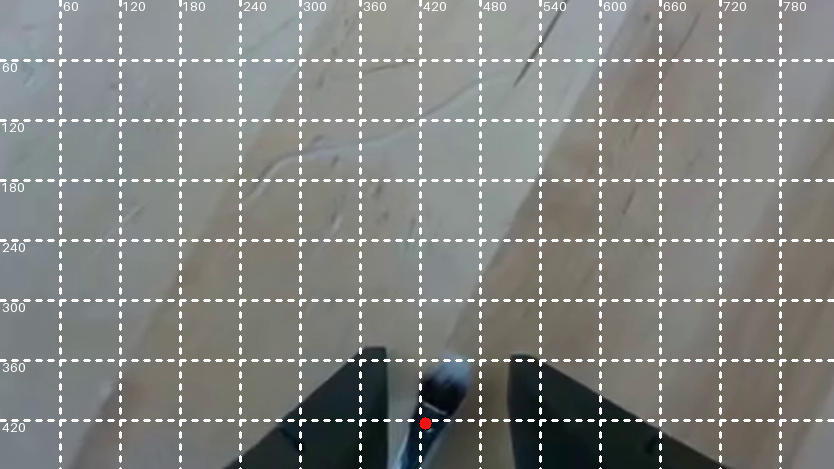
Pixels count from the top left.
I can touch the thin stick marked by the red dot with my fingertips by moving 0.5 cm to the left, 0.2 cm down and 1.0 cm back.
